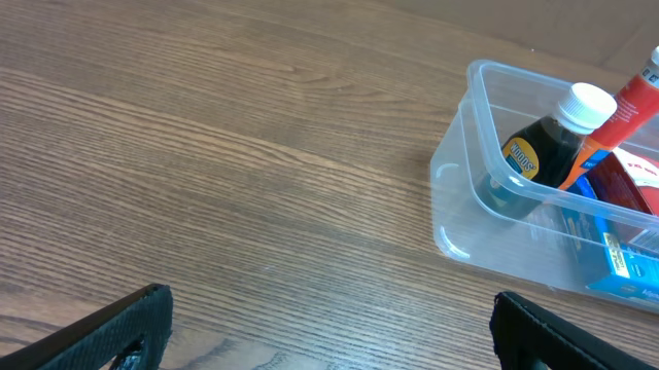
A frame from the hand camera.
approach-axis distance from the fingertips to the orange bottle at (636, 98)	16 cm
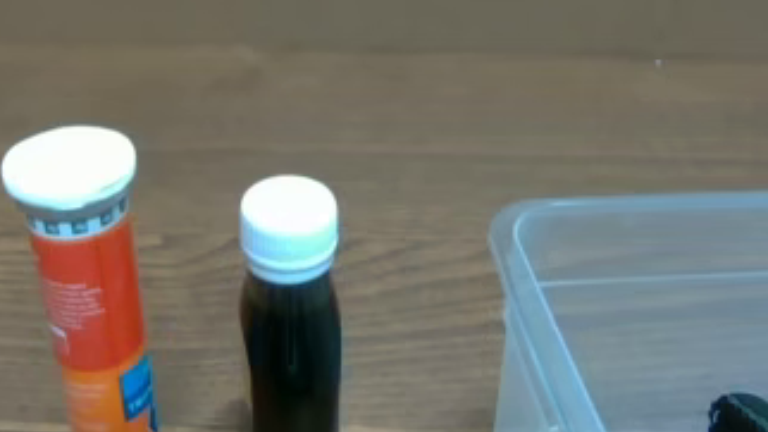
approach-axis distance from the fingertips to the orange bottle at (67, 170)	10 cm
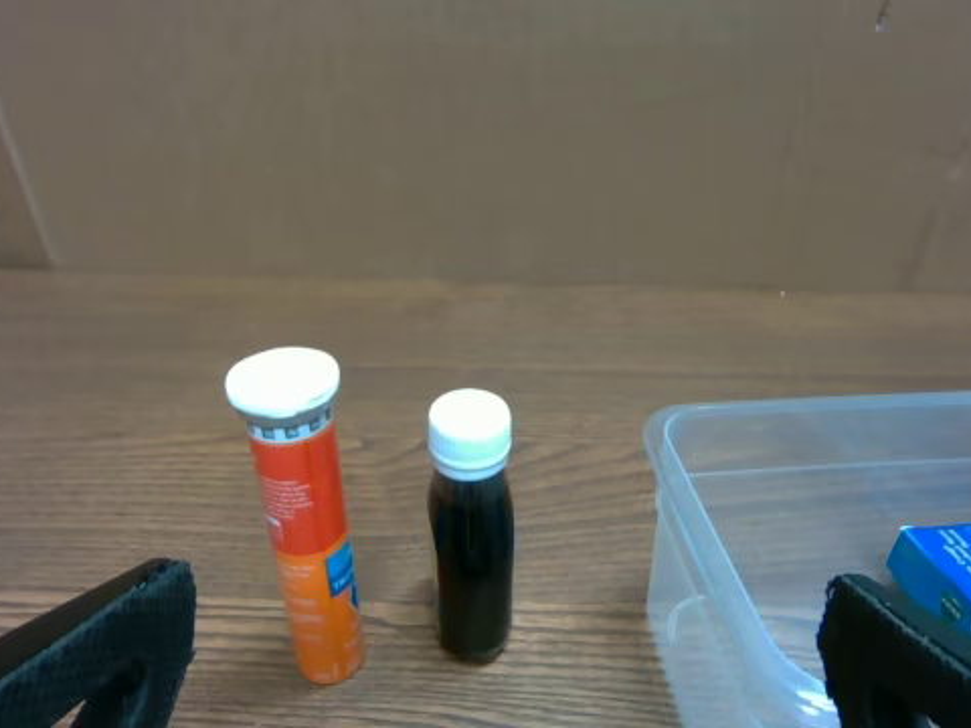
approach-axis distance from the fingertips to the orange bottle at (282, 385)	10 cm
